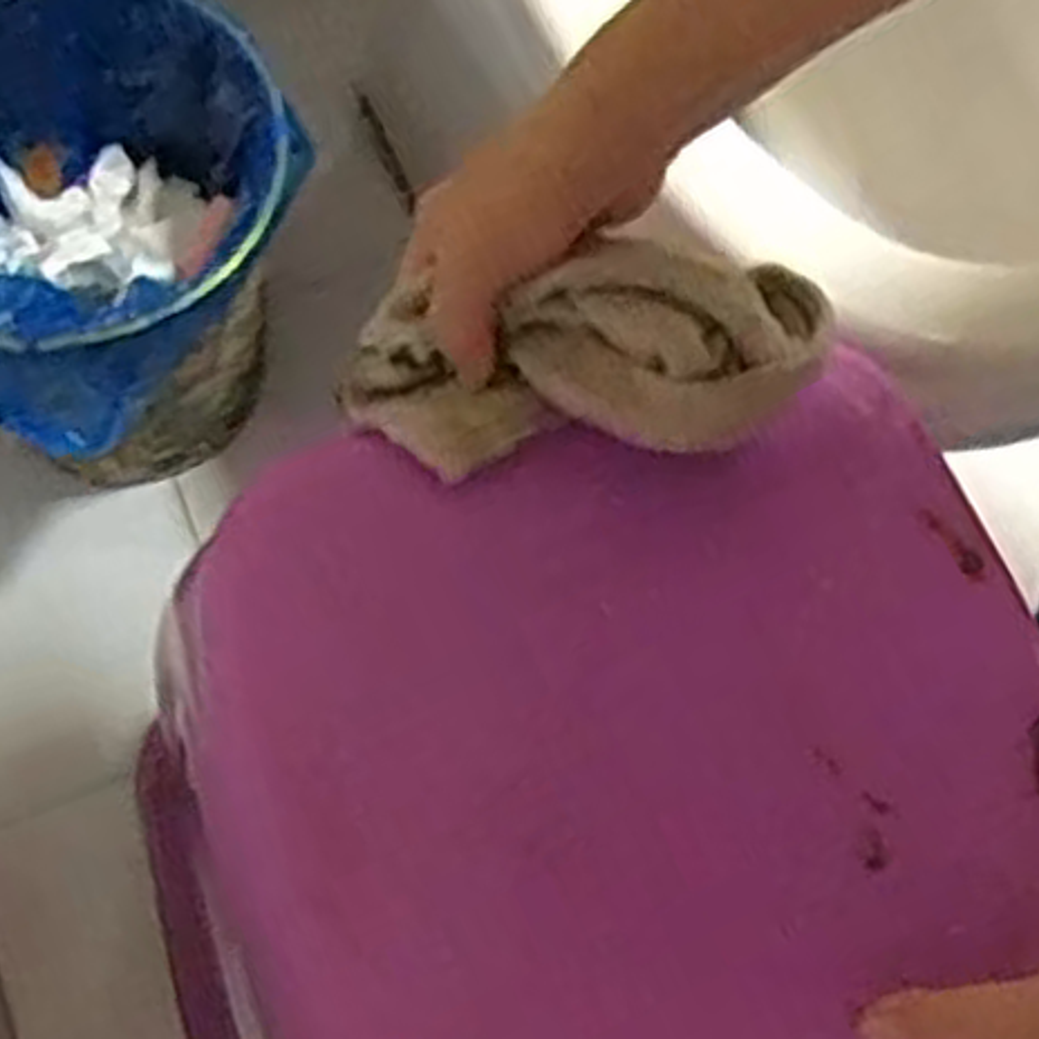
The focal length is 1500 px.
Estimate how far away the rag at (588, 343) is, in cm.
51.1
